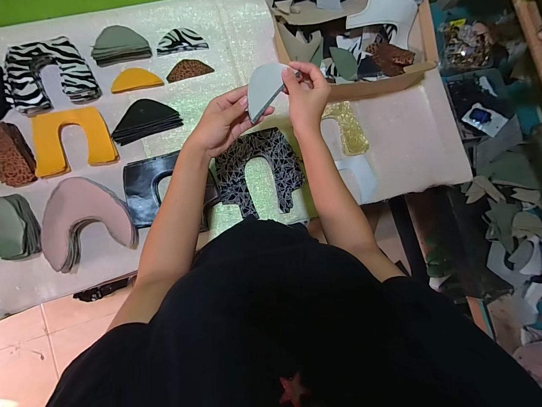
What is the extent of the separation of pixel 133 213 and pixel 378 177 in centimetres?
57.4

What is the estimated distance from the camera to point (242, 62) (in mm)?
642

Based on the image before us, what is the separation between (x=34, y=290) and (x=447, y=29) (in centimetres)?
128.6

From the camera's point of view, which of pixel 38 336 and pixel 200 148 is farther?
pixel 38 336

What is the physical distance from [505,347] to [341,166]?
2.543ft

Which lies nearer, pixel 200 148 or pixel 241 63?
pixel 200 148

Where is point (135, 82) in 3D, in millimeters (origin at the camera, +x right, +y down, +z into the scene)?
(-312, -278, 594)

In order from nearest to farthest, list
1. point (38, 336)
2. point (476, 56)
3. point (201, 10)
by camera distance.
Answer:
1. point (201, 10)
2. point (476, 56)
3. point (38, 336)

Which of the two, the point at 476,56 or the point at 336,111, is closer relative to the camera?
the point at 336,111

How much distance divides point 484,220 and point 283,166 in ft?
2.270

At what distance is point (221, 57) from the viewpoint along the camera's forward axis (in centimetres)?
62.8

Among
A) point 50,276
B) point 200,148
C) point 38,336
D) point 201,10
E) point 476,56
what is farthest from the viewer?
point 38,336

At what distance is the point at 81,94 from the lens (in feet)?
1.780

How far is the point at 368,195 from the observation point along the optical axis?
63.8 cm

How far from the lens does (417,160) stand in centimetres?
66.4

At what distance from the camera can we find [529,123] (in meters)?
0.898

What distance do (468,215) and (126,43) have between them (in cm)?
104.6

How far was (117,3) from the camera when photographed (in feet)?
2.018

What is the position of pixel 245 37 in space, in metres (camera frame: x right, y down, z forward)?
(-0.064, -0.411, 0.640)

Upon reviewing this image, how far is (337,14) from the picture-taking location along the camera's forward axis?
23.30 inches

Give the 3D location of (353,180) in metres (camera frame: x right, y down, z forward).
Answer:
(0.206, -0.058, 0.644)

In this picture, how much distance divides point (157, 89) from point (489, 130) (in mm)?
923

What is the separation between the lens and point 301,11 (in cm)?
59.6
